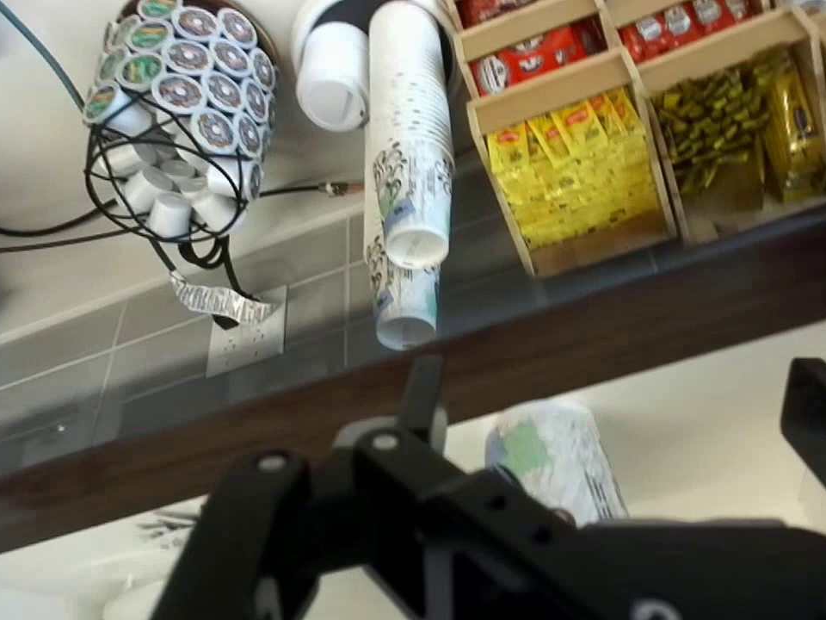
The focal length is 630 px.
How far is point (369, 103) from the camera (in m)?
0.777
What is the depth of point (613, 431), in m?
0.367
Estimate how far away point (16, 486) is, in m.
0.410
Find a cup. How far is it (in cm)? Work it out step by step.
Pixel: (170, 212)
Opposite edges: (167, 239), (171, 191)
Size in the image = √((171 - 167)² + (239 - 191)²) = 48 px
Actual size ≈ 5.5 cm
Depth = focal length × actual size / size in the image = 630 × 5.5 / 48 = 72.2 cm
